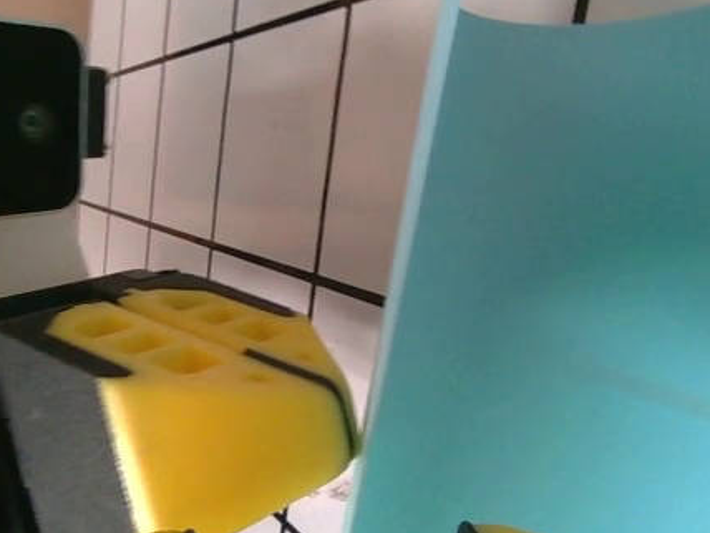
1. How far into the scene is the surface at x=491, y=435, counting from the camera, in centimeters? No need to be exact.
17 cm from the camera.
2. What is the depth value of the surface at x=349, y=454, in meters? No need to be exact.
Depth: 0.11 m.
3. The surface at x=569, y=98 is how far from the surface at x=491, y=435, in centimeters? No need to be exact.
~9 cm
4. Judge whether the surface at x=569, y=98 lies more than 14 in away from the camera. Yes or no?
no
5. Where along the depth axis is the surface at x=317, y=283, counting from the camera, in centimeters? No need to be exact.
About 25 cm from the camera.
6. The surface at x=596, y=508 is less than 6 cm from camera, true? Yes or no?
no
